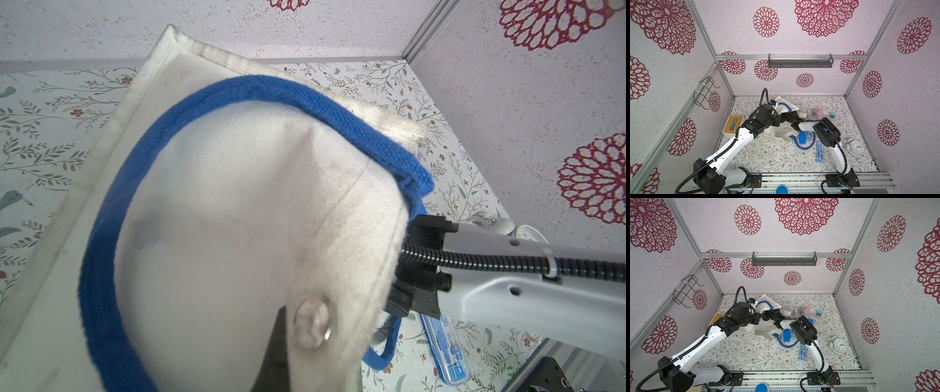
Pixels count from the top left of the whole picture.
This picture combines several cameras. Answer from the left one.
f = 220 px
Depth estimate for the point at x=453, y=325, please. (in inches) 14.6 in.
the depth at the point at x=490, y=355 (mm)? 385 mm.
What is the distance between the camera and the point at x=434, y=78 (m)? 0.674 m.
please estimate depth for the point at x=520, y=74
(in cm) 51.5 cm.
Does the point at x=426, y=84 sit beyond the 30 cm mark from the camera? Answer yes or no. Yes.
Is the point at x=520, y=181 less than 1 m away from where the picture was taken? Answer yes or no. Yes.
